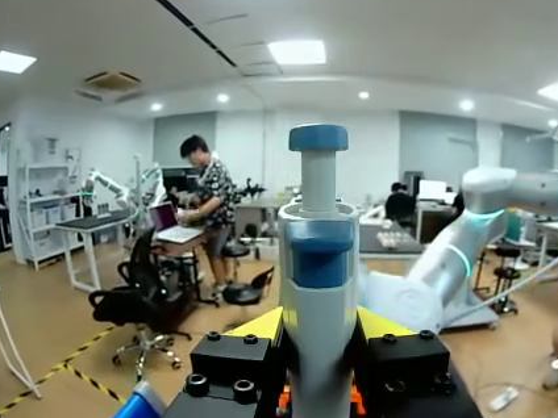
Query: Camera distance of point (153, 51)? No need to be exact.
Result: 254 cm.
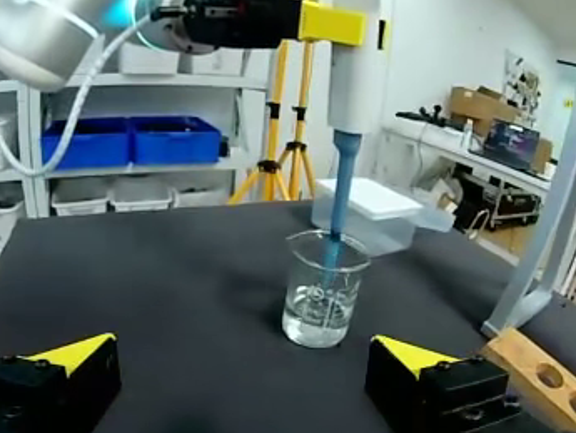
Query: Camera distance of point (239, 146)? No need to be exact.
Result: 216 cm.
